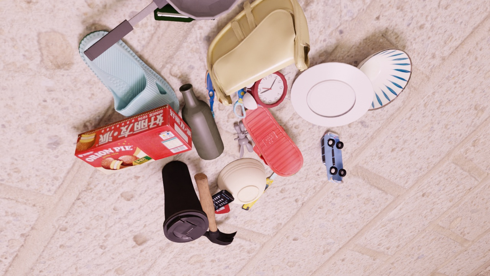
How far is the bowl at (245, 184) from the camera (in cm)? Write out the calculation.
Edges: (217, 180), (266, 180)
Physical span parallel to the image plane ~ 14.3 cm
Span in the image = 266 - 217 = 49 px
Focal length ~ 350 px
Distance = focal length * physical span / span in the image = 350 * 14.3 / 49 = 102.1 cm
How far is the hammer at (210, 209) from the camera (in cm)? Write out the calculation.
Edges: (194, 175), (230, 243)
Physical span parallel to the image plane ~ 22.2 cm
Span in the image = sqrt((230 - 194)**2 + (243 - 175)**2) = 77 px
Distance = focal length * physical span / span in the image = 350 * 22.2 / 77 = 100.9 cm
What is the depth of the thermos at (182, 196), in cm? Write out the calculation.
Edges: (183, 162), (185, 242)
Physical span parallel to the image plane ~ 20.4 cm
Span in the image = sqrt((185 - 183)**2 + (242 - 162)**2) = 80 px
Distance = focal length * physical span / span in the image = 350 * 20.4 / 80 = 89.2 cm
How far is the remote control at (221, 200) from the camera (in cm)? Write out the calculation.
Edges: (213, 206), (232, 195)
Physical span parallel to the image plane ~ 6.4 cm
Span in the image = sqrt((232 - 213)**2 + (206 - 195)**2) = 22 px
Distance = focal length * physical span / span in the image = 350 * 6.4 / 22 = 101.8 cm
